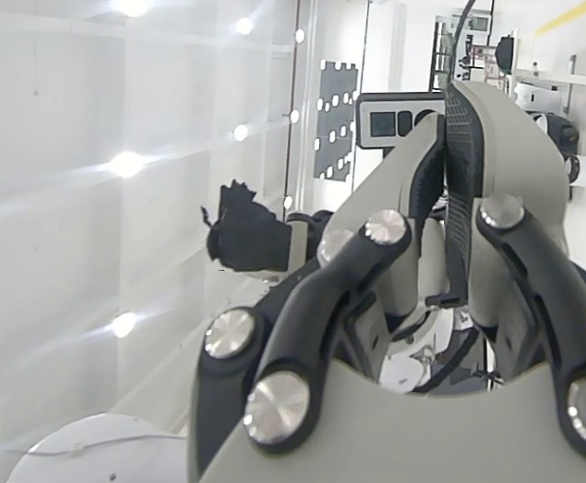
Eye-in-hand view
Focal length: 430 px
How much more distant than the surface at (x=303, y=369) is the surface at (x=114, y=125) (metres)?
Answer:
~5.31 m.
How much more distant than the surface at (x=554, y=61) is the surface at (x=109, y=383) (metres)?
Answer:
~3.37 m.
How much more distant than the surface at (x=28, y=179) is the surface at (x=262, y=26) (metres)?
Answer:
~1.96 m.
